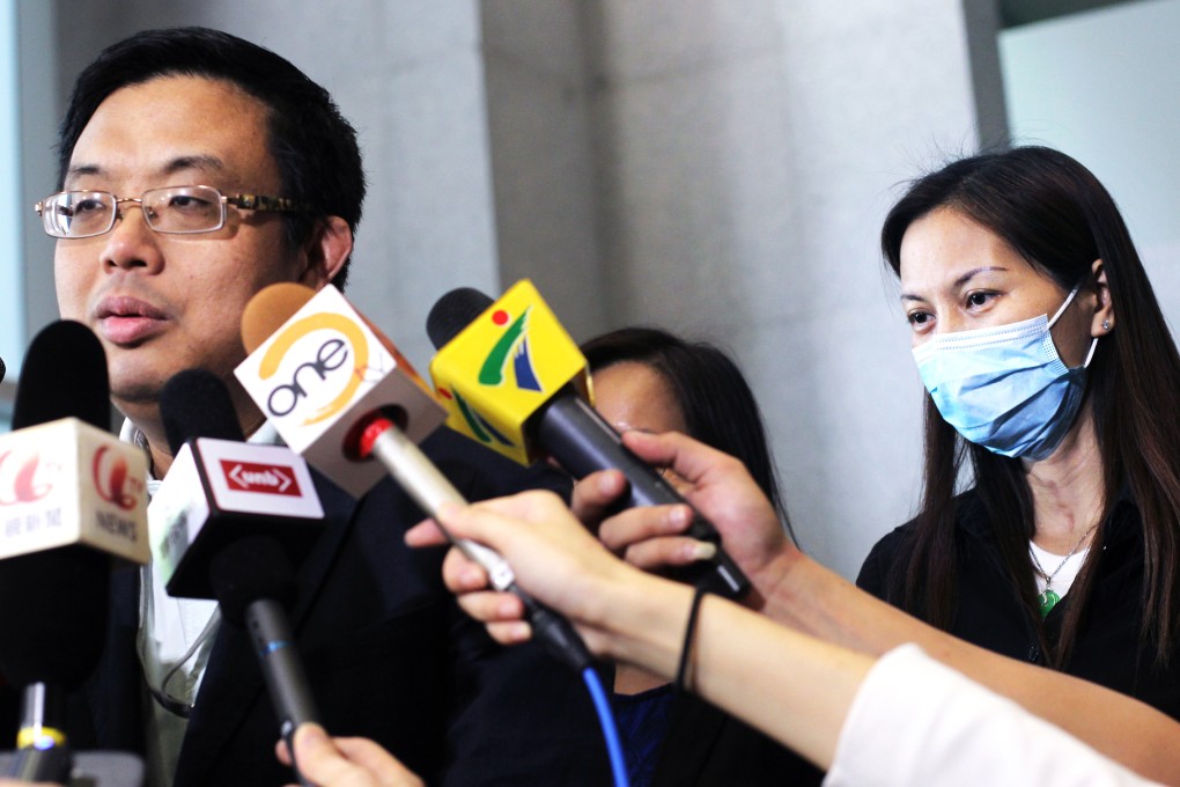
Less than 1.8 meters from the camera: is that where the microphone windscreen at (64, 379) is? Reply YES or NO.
YES.
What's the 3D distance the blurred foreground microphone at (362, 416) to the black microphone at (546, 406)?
0.09 meters.
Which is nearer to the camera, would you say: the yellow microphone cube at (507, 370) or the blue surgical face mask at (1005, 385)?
The yellow microphone cube.
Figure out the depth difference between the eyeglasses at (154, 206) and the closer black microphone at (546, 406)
0.31 meters.
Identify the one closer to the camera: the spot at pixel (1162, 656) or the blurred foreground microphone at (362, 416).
The blurred foreground microphone at (362, 416).
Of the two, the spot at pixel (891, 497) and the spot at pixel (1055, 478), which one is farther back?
The spot at pixel (891, 497).
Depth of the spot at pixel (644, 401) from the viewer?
1.92 meters.
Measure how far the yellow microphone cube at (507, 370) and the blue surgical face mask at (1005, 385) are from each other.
0.94 meters.
